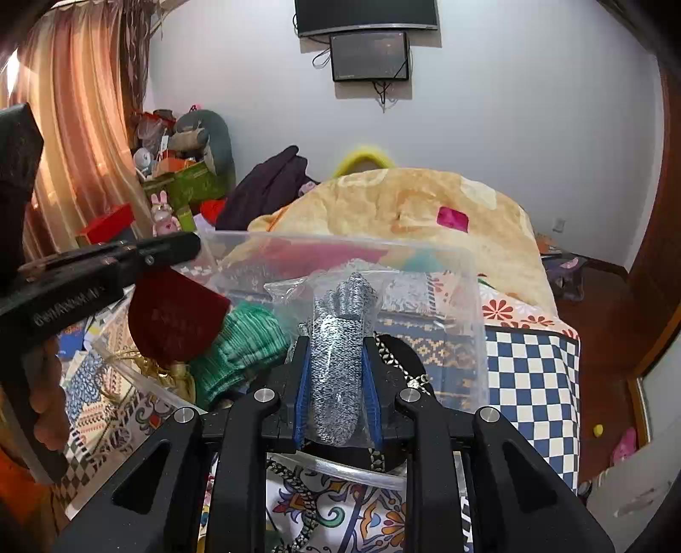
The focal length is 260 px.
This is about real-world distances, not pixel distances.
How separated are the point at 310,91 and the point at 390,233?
1.162 metres

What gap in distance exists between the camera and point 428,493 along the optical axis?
40 mm

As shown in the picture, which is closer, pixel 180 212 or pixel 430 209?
pixel 430 209

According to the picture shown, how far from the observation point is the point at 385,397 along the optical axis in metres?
0.076

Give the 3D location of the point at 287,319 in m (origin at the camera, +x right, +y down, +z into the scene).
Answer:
(-0.026, 0.021, 0.149)

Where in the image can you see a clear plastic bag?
(341, 357)

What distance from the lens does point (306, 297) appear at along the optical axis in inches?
5.45

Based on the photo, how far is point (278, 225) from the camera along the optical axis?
26.95 inches

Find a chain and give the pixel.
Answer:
(413, 380)

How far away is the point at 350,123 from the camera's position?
4.170 ft

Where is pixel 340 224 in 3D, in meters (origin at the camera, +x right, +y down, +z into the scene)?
(0.020, -0.150, 0.672)

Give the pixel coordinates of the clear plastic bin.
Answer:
(477, 306)

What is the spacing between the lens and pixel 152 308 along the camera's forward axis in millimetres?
134

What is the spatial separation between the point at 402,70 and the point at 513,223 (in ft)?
3.152

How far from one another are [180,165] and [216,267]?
146.1 cm

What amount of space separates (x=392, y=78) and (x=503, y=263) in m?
1.097

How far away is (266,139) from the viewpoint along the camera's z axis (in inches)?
57.04

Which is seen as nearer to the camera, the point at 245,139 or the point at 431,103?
the point at 431,103

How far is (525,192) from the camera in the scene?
1167 mm

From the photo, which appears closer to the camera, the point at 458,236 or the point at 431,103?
the point at 458,236
